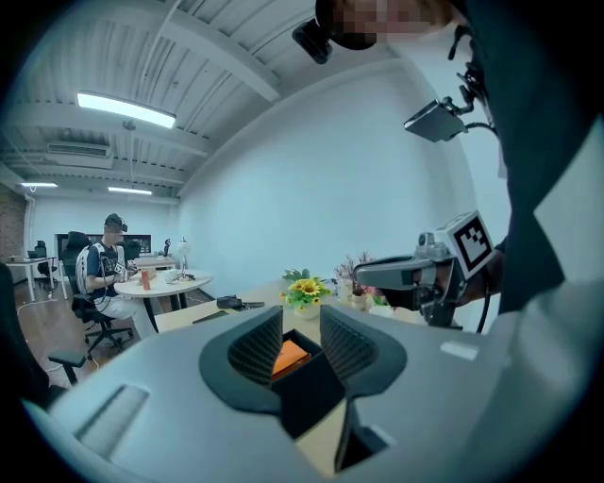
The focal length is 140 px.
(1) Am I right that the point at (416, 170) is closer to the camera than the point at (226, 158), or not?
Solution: Yep
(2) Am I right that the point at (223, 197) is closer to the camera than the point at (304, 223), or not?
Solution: Nope
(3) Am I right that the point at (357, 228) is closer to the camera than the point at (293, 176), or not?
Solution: Yep
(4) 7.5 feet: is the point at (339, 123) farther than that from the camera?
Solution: Nope
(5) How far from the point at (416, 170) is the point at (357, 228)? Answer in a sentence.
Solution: The point at (357, 228) and the point at (416, 170) sit about 1.9 feet from each other.
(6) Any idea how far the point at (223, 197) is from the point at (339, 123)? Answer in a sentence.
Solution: The estimated distance from the point at (339, 123) to the point at (223, 197) is 6.1 feet.
